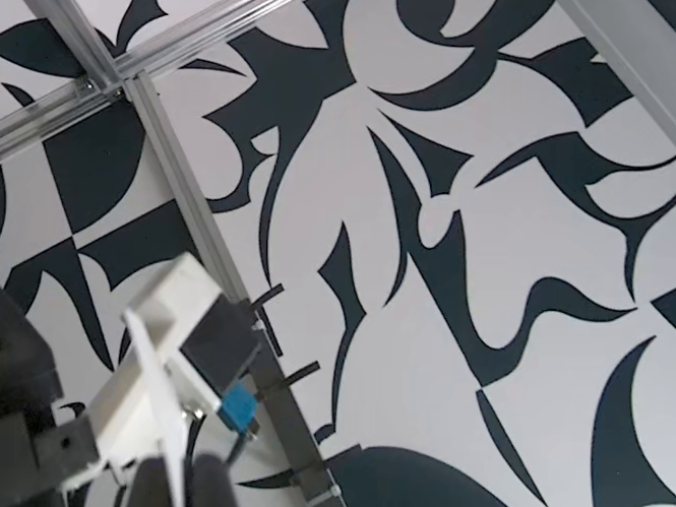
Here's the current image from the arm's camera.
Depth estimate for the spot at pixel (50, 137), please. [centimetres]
82.4 centimetres

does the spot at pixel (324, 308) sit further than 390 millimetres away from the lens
yes

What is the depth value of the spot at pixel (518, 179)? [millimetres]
816 millimetres

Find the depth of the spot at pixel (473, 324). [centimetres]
78.3 centimetres

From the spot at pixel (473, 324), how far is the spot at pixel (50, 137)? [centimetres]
53.7 centimetres

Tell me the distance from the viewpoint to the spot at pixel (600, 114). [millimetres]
832 millimetres

